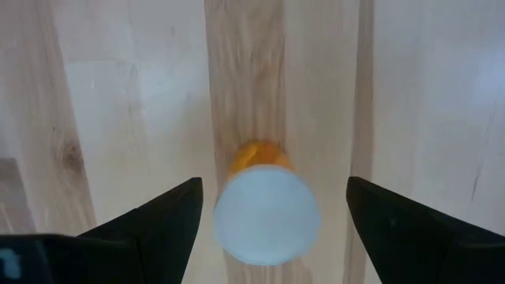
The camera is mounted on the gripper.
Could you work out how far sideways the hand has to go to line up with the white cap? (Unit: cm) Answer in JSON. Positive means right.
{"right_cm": -0.5}
